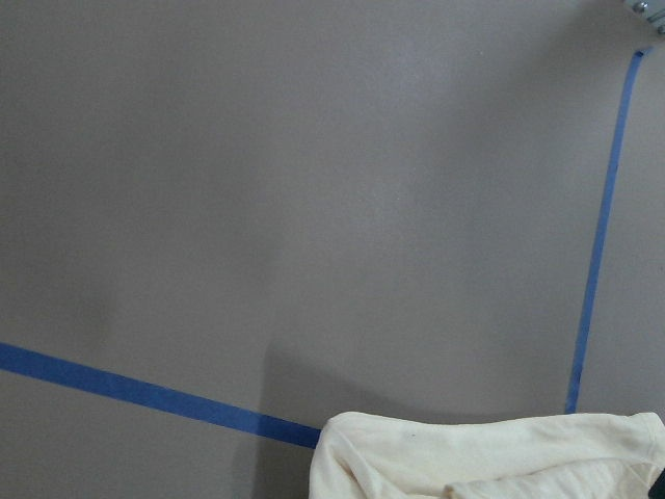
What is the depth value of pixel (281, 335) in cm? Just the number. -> 24.3
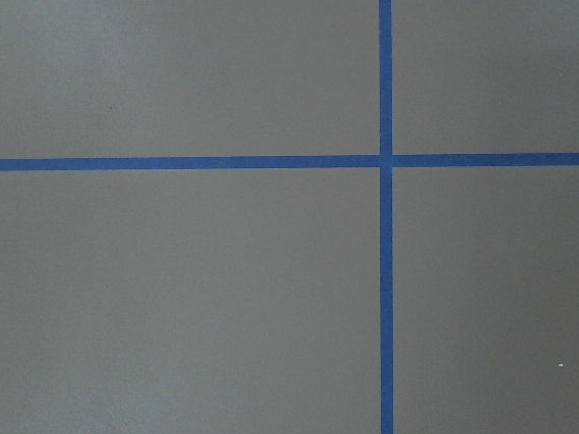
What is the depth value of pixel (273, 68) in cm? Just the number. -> 37.6
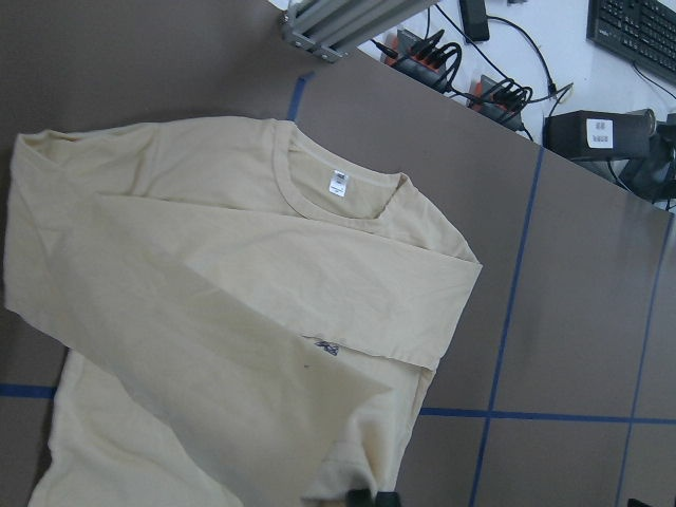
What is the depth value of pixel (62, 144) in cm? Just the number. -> 40.3
